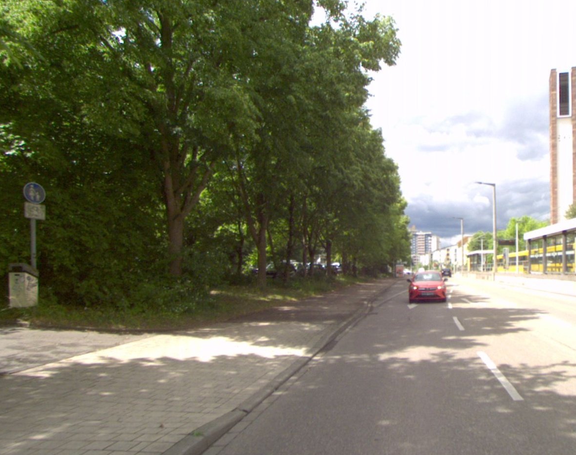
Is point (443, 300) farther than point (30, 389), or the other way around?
point (443, 300)

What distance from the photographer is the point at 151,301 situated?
42.0 ft

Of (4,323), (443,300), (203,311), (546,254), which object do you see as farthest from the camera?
(546,254)

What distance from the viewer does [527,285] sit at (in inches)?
1029

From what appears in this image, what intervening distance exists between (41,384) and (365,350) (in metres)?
5.23

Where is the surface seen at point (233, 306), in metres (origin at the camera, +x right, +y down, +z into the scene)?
(-1.76, 2.91, 17.08)

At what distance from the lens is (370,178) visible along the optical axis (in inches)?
746

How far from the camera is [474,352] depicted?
7846 mm

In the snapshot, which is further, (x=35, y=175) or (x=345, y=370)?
(x=35, y=175)

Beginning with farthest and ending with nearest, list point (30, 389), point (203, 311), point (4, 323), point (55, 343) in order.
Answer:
point (203, 311), point (4, 323), point (55, 343), point (30, 389)

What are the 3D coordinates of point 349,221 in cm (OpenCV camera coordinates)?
(387, -38, 2698)

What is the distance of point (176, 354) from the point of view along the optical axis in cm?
886

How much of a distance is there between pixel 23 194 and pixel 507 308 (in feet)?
45.8

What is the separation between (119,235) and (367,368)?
830 centimetres

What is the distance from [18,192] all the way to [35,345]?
395 cm

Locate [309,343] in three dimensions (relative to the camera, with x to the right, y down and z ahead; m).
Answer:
(0.53, 2.54, 9.77)

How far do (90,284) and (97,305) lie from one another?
2.92 feet

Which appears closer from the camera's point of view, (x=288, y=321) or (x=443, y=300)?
(x=288, y=321)

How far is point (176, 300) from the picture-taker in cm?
1347

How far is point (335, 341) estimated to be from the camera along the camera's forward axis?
10332mm

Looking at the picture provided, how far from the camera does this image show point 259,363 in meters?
8.16

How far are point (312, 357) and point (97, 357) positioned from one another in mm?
3575

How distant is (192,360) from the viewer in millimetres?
8458
